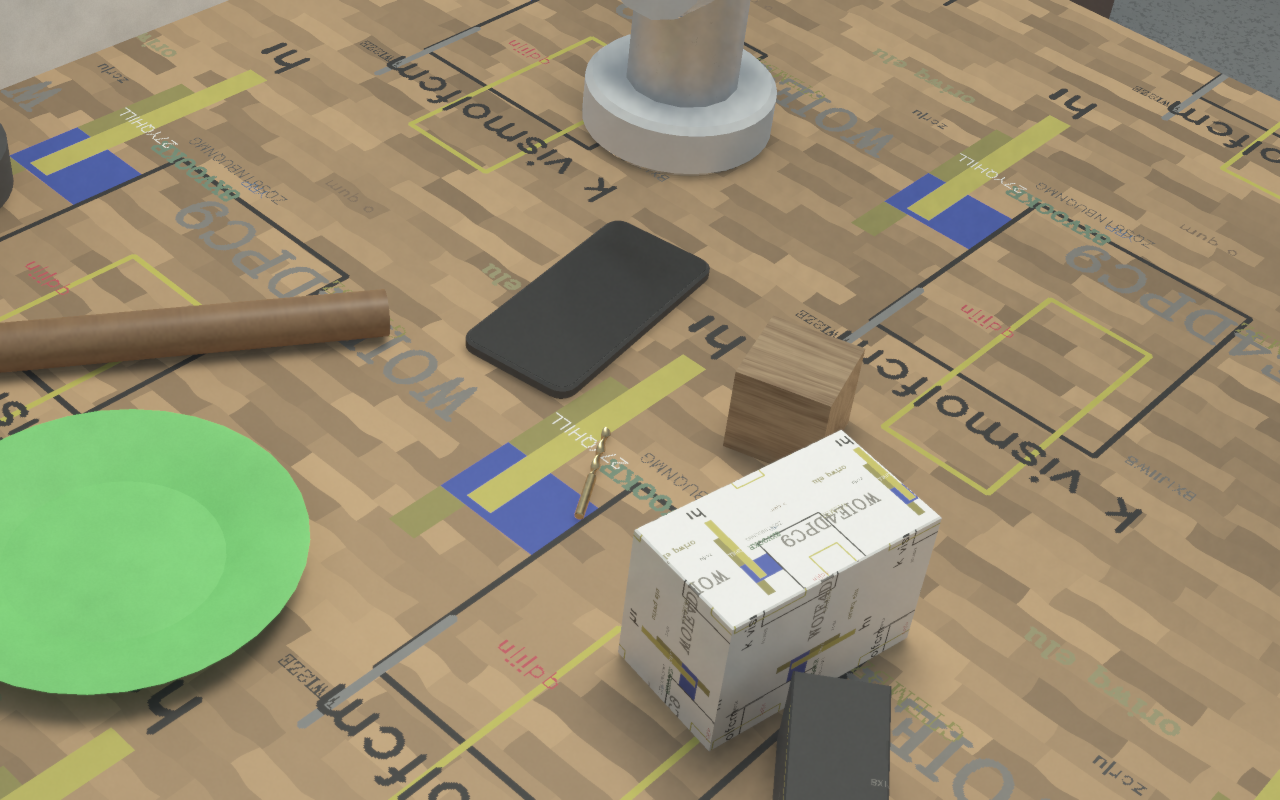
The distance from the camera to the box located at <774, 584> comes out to 75.8 cm.
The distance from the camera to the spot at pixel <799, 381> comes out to 90.2 cm.
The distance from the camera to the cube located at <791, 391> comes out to 89.6 cm.
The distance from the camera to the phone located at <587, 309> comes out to 99.5 cm.
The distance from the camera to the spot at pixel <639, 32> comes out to 109.0 cm.
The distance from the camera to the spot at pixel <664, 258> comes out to 103.5 cm.
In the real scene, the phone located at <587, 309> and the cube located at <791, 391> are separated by 15.0 cm, point to point.
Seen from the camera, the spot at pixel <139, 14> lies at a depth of 116.3 cm.
